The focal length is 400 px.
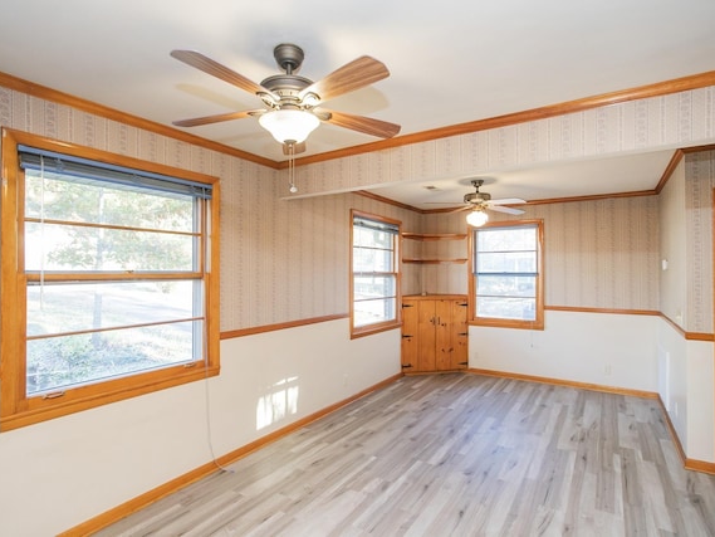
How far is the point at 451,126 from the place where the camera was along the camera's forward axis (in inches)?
109

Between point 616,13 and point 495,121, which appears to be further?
point 495,121

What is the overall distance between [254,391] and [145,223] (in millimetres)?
1671

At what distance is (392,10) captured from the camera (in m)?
1.58

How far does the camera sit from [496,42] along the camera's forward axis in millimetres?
1778

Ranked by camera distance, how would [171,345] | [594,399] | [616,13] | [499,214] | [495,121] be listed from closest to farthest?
[616,13] → [495,121] → [171,345] → [594,399] → [499,214]

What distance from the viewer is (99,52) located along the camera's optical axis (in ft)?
6.39

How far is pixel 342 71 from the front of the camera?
147 centimetres

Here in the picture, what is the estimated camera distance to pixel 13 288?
2.27 m

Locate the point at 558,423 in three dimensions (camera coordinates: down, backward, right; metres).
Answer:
(1.58, -4.04, 2.05)

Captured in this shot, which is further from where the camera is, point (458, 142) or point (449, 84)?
point (458, 142)

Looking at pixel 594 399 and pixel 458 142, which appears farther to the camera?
pixel 594 399

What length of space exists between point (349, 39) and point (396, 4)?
311 millimetres

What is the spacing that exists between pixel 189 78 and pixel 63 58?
1.83 feet

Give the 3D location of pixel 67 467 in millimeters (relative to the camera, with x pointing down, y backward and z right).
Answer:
(1164, -2437, -1697)

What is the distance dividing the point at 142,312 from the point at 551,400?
14.5 ft

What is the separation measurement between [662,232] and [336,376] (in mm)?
4076

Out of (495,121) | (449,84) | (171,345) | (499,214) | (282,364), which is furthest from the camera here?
(499,214)

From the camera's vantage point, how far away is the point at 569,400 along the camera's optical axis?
473 centimetres

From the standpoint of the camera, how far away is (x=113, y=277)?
2.68 m

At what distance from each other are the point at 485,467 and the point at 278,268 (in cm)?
248

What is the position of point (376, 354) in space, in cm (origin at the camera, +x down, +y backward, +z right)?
(111, -524, 25)

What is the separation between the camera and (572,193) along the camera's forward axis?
4.97 m
